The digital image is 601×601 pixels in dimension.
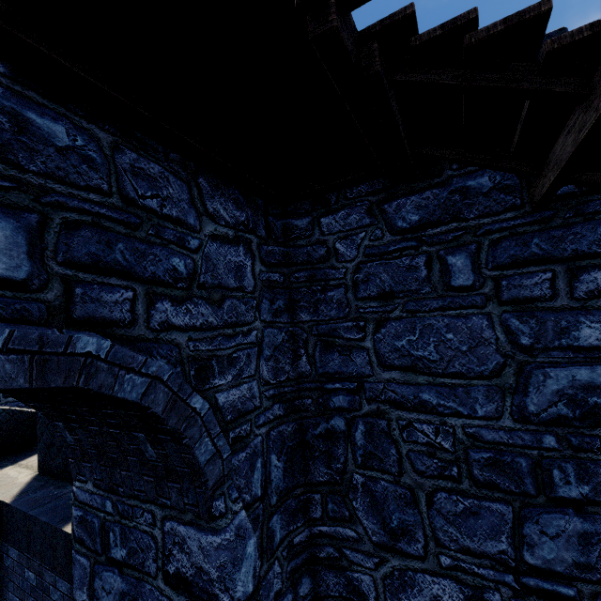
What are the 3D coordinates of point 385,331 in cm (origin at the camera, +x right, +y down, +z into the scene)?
(95, 35, 337)

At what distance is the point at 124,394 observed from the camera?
6.16 ft

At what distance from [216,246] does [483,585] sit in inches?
163

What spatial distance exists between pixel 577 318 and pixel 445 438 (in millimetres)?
1611

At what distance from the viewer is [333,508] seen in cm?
360

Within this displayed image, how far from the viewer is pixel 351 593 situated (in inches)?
137

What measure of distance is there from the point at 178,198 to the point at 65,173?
2.77ft

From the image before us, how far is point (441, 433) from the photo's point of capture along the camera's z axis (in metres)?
3.08

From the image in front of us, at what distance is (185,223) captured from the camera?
2.59 metres

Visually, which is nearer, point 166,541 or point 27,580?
point 166,541

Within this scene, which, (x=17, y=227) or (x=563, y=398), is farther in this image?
(x=563, y=398)

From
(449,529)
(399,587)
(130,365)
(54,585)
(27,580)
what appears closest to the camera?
(130,365)

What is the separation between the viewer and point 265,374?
3.37 m

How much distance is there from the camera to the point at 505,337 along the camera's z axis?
9.32 feet

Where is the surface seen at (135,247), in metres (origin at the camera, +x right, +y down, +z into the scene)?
(-1.18, -0.38, 2.16)

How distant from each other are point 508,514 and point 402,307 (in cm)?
214

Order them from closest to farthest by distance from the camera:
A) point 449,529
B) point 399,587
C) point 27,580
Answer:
point 449,529 < point 399,587 < point 27,580

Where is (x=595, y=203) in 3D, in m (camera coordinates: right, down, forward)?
(2.52, -0.83, 2.57)

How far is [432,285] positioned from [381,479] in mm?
2207

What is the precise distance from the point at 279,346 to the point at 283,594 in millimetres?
2622

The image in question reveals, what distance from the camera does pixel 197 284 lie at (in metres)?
2.64

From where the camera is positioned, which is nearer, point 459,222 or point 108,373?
point 108,373

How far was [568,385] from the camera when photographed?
2.62 meters
